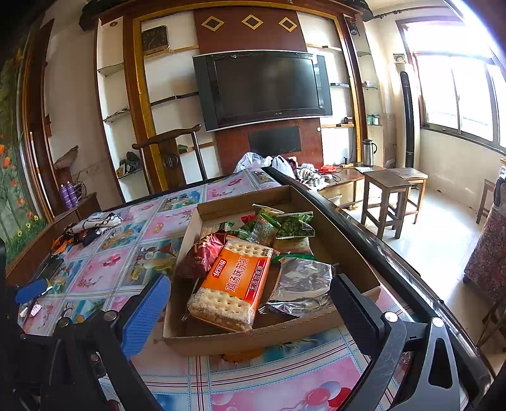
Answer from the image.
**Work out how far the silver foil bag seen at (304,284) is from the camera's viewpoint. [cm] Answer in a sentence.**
In camera coordinates, the silver foil bag seen at (304,284) has a depth of 18.5 cm.

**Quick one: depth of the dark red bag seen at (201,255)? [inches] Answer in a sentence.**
From where the picture was taken, the dark red bag seen at (201,255) is about 7.6 in away.

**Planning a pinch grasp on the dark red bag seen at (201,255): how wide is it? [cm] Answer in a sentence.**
Side to side, the width of the dark red bag seen at (201,255) is about 2.9 cm.

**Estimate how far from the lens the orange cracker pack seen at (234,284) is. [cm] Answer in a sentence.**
From where the picture was taken, the orange cracker pack seen at (234,284) is about 17.9 cm away.

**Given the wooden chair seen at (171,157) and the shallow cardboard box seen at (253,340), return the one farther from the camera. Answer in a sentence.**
Between the wooden chair seen at (171,157) and the shallow cardboard box seen at (253,340), the greater distance from the camera belongs to the wooden chair.

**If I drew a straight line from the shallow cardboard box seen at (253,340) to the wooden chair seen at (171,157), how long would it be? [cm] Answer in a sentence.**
Taking depth into account, the shallow cardboard box seen at (253,340) and the wooden chair seen at (171,157) are 121.1 cm apart.

